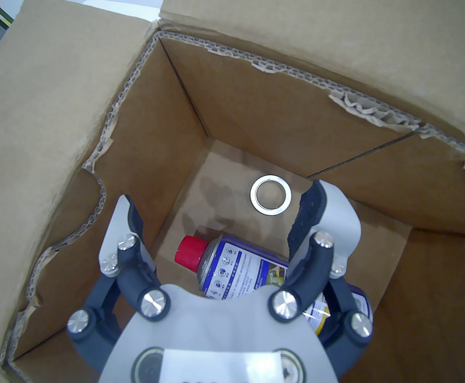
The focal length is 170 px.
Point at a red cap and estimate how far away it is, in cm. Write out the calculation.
Position in the image: (190, 248)
Opposite edges: (184, 267), (196, 238)
Span in the image = √((196 − 184)² + (267 − 238)²) = 31 px
True span ≈ 3.2 cm
Depth = focal length × true span ÷ span in the image = 170 × 3.2 ÷ 31 = 17.5 cm
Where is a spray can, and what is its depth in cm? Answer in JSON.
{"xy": [232, 266], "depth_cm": 15.9}
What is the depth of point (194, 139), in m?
0.201
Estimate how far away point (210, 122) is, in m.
0.187
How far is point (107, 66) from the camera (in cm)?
9.0
